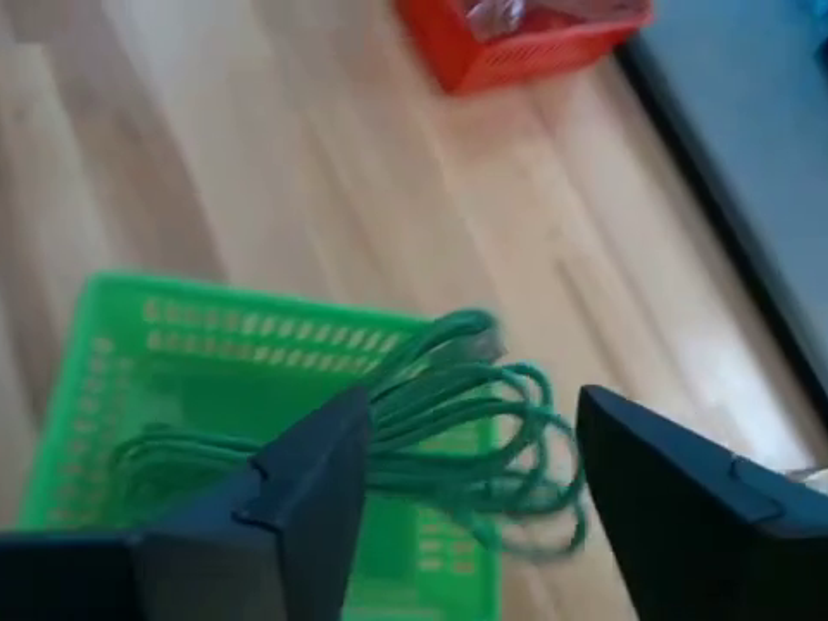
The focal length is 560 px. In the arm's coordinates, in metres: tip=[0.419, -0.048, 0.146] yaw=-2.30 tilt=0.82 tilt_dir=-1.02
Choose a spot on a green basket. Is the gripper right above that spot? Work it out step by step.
Green basket: pixel (202, 356)
Spot straight below the gripper: (349, 491)
Gap right in the image ≈ -0.068 m
Gap up in the image ≈ 0.049 m
Image right, in the arm's axes = (cos(yaw), sin(yaw)) = (cos(-2.30), sin(-2.30)) = (-0.666, -0.746)
Image up, in the arm's axes = (-sin(yaw), cos(yaw)) = (0.746, -0.666)
Move = gap right × image right + gap up × image up = -0.068 × (-0.666, -0.746) + 0.049 × (0.746, -0.666) = (0.082, 0.018) m
Target = tip + move = (0.419, -0.048) + (0.082, 0.018) = (0.501, -0.030) m
Length of the move = √(0.082² + 0.018²) = 0.084 m
Lined up (within 0.02 m)? 0.084 ≥ 0.02, so no
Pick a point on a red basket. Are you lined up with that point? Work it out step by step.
Red basket: pixel (559, 43)
Spot straight below the gripper: (349, 491)
Gap right in the image ≈ 0.105 m
Gap up in the image ≈ 0.260 m
Image right, in the arm's axes = (cos(yaw), sin(yaw)) = (cos(-2.30), sin(-2.30)) = (-0.666, -0.746)
Image up, in the arm's axes = (-sin(yaw), cos(yaw)) = (0.746, -0.666)
Move = gap right × image right + gap up × image up = 0.105 × (-0.666, -0.746) + 0.260 × (0.746, -0.666) = (0.124, -0.251) m
Target = tip + move = (0.419, -0.048) + (0.124, -0.251) = (0.543, -0.299) m
Length of the move = √(0.124² + (-0.251)²) = 0.280 m
Lined up (within 0.02 m)? 0.280 ≥ 0.02, so no
